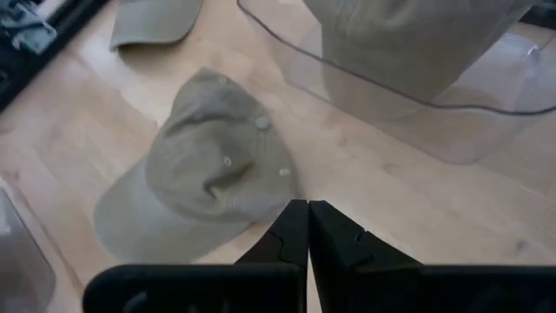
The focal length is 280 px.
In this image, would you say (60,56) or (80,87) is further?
(60,56)

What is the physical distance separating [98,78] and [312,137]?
37.3cm

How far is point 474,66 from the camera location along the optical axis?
280 mm

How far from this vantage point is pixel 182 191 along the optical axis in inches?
9.71

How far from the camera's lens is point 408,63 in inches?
8.17

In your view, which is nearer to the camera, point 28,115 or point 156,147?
point 156,147

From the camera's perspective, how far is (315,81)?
327 mm

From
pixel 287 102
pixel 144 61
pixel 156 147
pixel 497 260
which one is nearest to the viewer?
pixel 497 260

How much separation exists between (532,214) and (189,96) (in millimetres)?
323

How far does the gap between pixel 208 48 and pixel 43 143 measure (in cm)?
29.4

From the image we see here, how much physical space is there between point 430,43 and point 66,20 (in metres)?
0.618

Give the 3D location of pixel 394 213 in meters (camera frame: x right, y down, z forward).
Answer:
(0.103, 0.049, 0.253)

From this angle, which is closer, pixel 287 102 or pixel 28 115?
pixel 287 102

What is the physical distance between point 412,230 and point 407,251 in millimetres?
18

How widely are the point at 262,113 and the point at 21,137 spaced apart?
0.418 metres

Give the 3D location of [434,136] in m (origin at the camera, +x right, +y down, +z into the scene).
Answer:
(0.147, -0.021, 0.266)

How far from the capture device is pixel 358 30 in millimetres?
185

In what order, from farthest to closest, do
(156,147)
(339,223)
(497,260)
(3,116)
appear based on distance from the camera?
(3,116), (156,147), (497,260), (339,223)

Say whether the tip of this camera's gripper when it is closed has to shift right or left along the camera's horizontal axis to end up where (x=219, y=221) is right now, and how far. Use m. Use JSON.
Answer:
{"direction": "left", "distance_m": 0.067}

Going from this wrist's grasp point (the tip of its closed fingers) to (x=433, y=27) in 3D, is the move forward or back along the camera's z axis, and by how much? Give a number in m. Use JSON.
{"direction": "forward", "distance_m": 0.055}

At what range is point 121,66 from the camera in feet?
1.455

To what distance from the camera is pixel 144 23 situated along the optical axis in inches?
15.70

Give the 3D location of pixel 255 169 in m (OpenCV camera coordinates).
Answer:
(-0.023, 0.010, 0.265)

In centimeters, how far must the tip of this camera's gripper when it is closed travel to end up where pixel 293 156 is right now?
19.4

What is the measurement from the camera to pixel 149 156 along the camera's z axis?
27.3cm

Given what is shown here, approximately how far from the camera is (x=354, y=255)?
0.206 feet

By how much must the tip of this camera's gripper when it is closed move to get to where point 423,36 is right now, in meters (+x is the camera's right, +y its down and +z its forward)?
(0.078, -0.094, 0.063)
